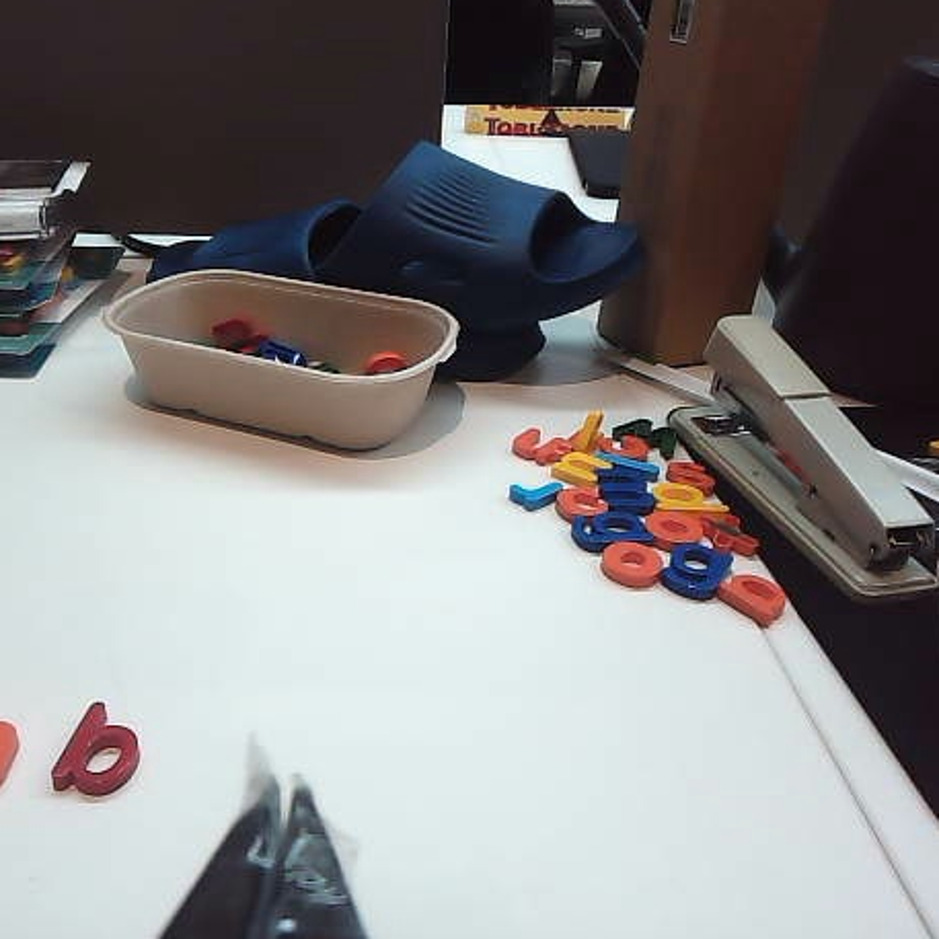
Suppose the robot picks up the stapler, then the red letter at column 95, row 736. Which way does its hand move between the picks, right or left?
left
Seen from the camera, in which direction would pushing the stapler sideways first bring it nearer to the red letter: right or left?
left
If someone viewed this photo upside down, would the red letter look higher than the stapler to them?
yes
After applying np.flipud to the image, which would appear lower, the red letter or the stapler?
the stapler
